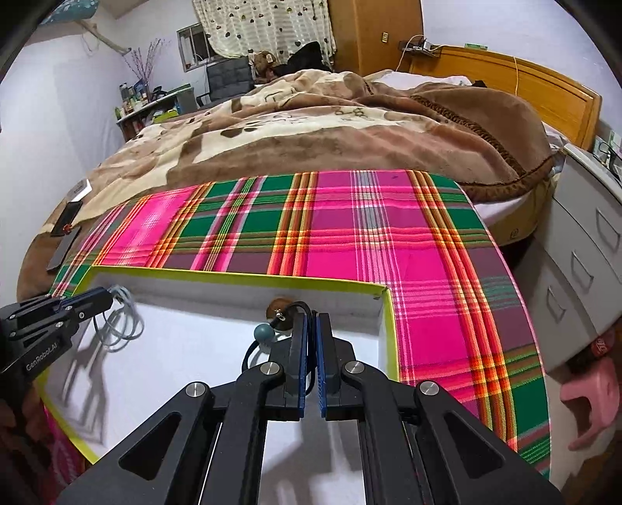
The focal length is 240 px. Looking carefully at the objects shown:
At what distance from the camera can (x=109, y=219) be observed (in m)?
0.301

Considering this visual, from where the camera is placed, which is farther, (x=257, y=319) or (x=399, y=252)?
(x=399, y=252)

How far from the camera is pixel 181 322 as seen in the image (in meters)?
0.157

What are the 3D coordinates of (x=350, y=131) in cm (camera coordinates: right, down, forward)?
(10.4, -32.6, 53.5)

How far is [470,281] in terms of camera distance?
0.156 m

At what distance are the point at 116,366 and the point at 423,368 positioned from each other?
0.739 feet

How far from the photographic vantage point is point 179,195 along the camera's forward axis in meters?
0.301

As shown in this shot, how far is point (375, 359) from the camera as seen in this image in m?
0.128

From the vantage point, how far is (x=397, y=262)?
17.9 centimetres

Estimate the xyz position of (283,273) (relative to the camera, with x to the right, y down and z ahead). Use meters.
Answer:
(-0.019, 0.010, 0.185)

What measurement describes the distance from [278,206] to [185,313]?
5.60 inches

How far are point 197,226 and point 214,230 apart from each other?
2.7cm

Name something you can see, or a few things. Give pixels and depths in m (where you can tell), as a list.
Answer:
- bed (311, 128): 0.571 m
- beaded cord (264, 333)

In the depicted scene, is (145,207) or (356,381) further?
(145,207)

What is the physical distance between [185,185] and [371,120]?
0.554 meters

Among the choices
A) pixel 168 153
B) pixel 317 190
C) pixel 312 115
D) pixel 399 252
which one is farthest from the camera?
pixel 312 115

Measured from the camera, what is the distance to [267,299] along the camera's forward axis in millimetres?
148

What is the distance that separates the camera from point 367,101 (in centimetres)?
79.7
